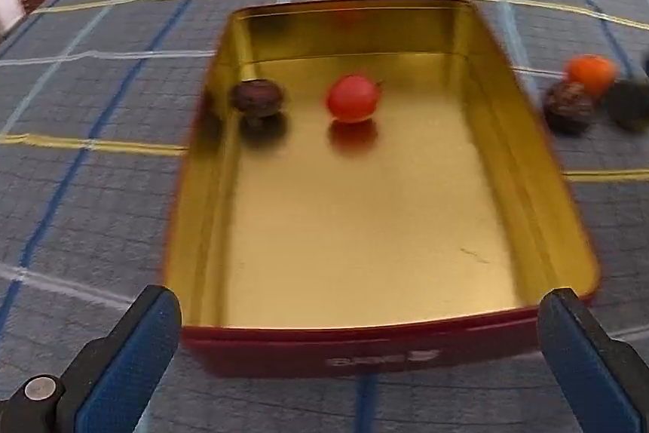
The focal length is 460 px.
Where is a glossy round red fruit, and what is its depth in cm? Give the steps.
Location: (353, 99)
Edges: (326, 98), (378, 98)
Span in pixels = 378 - 326 = 52 px
Actual span ≈ 3.1 cm
Distance = focal length * actual span / span in pixels = 460 * 3.1 / 52 = 27.4 cm
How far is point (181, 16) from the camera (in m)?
0.40
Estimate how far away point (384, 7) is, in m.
0.31
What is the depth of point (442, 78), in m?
0.32
